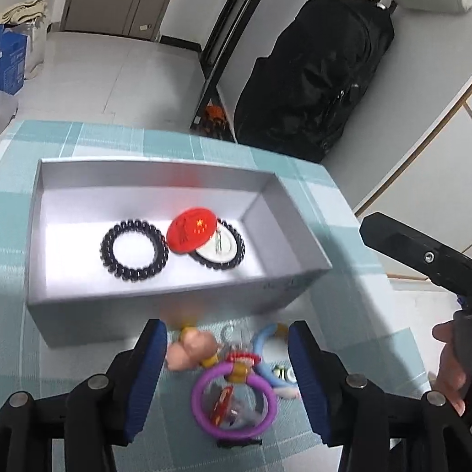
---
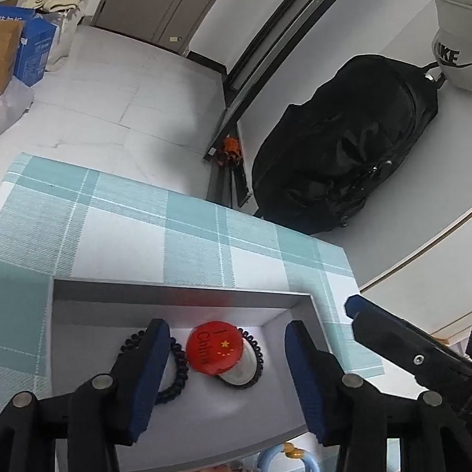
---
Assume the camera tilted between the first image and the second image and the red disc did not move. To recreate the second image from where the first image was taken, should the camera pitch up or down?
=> up
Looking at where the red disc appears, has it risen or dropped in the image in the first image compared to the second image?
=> risen
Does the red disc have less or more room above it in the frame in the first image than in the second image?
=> less
